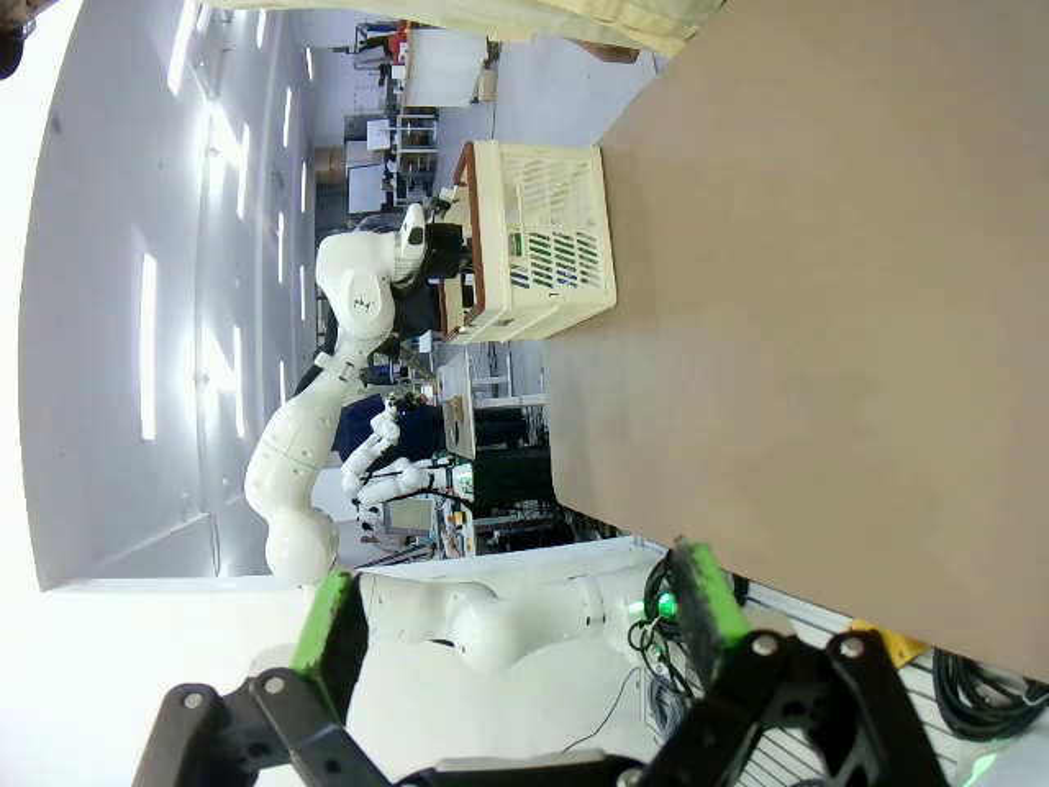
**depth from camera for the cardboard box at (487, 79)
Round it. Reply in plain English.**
453 centimeters from the camera.

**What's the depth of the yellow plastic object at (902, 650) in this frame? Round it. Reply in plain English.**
The camera is 44 centimeters from the yellow plastic object at (902, 650).

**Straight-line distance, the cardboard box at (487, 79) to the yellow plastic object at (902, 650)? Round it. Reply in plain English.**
approx 513 centimeters

